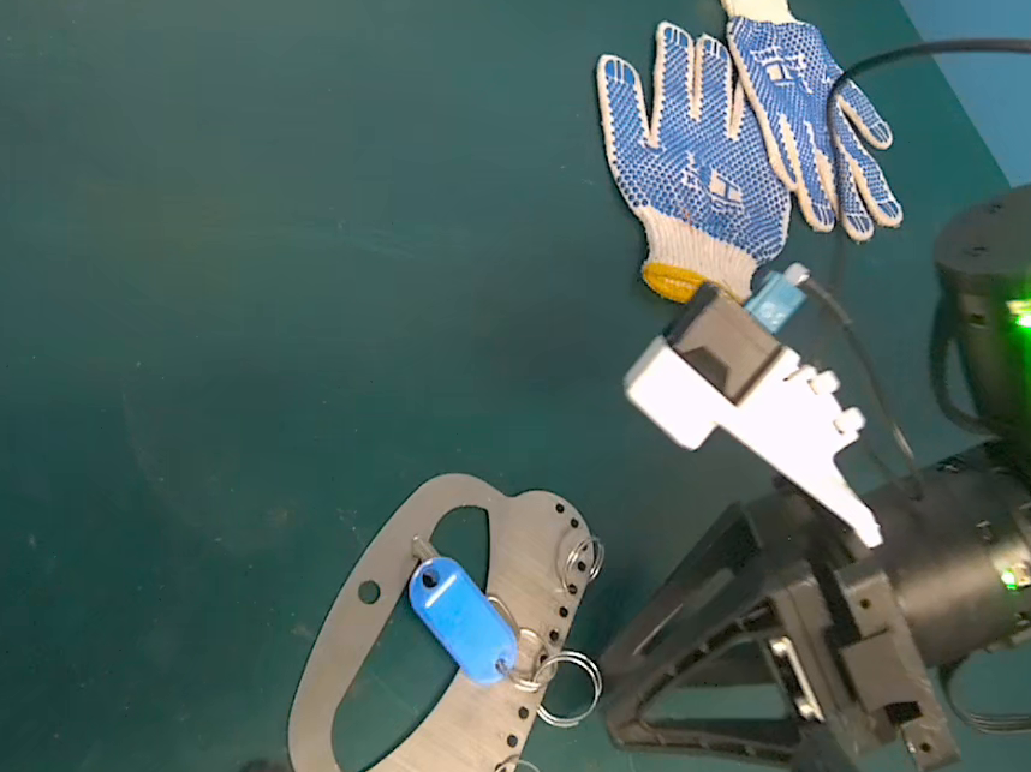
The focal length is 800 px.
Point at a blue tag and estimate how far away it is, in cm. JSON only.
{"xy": [464, 618], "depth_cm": 29.4}
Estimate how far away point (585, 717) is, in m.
0.311
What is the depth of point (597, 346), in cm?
39.3
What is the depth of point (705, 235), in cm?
45.2
